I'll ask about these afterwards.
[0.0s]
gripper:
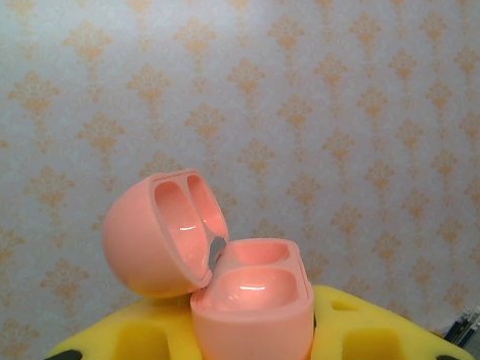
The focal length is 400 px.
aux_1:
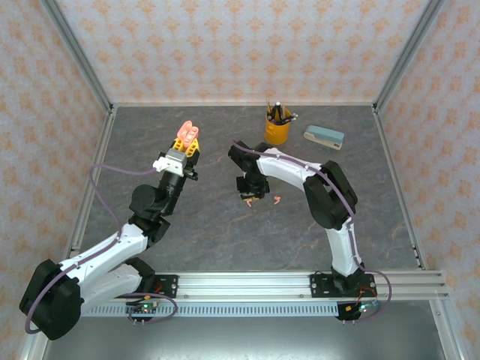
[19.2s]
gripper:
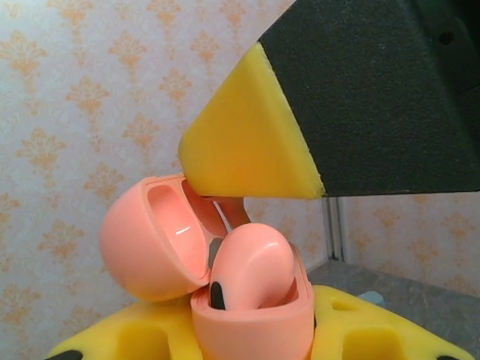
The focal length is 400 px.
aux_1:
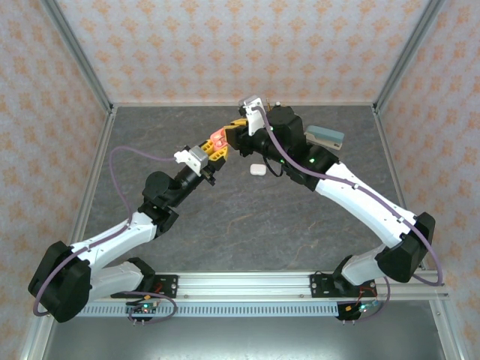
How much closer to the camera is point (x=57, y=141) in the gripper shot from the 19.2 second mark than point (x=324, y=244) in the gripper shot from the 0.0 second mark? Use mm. 119 millimeters
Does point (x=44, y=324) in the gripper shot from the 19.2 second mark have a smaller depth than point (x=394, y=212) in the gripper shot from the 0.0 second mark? yes
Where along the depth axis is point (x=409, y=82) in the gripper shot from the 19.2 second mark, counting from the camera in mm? 78 millimeters
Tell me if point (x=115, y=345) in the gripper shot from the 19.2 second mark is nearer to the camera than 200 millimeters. yes
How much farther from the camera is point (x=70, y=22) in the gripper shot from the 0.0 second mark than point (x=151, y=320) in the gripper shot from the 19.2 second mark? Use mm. 448 millimeters
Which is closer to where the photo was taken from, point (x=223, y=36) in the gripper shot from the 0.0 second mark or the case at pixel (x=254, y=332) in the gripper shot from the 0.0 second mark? the case at pixel (x=254, y=332) in the gripper shot from the 0.0 second mark
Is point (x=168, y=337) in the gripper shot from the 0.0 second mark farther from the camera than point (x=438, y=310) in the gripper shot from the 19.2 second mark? no
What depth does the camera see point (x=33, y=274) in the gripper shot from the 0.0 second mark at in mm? 533 millimeters
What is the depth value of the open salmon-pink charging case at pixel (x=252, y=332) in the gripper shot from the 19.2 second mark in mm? 60 millimeters
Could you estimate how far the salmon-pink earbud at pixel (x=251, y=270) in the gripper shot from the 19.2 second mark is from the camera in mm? 70 millimeters
